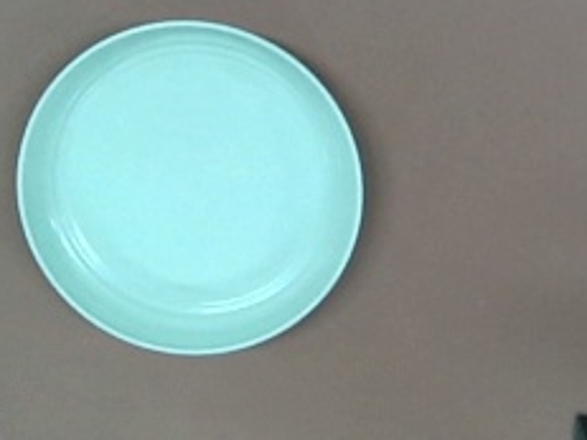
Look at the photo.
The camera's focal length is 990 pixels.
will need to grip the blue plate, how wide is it 198 mm.
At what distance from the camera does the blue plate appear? 582 mm.
